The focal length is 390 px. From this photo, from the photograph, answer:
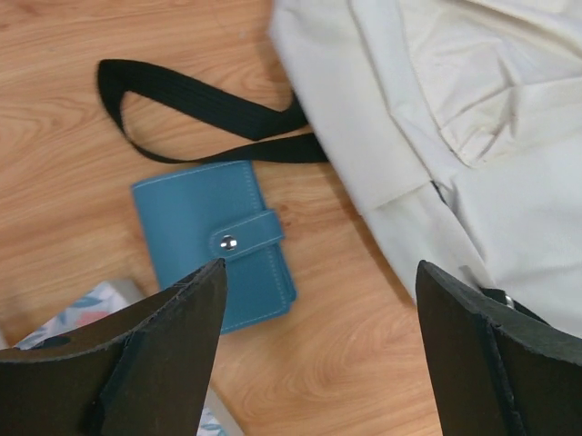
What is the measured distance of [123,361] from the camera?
0.243 ft

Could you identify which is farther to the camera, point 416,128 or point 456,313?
point 416,128

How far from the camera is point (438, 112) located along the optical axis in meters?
0.262

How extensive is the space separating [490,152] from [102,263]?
265 mm

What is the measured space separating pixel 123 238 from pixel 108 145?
62mm

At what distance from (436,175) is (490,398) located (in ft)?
0.643

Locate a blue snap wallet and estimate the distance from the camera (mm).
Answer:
(215, 246), 241 mm

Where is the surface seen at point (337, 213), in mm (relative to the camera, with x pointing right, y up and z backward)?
(33, 3, -269)

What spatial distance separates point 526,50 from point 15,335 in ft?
1.248

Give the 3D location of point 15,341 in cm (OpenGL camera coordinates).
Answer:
(-16.5, -7.5, -24.9)

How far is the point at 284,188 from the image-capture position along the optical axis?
0.885 ft

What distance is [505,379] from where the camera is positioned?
0.240 feet

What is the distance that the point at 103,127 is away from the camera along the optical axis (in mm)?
270

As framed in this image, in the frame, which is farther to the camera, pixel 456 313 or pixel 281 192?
pixel 281 192

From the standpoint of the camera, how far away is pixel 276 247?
255 millimetres

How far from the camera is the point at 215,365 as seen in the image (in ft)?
0.827

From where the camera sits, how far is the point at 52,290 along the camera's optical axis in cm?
25.4

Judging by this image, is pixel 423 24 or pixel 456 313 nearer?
pixel 456 313
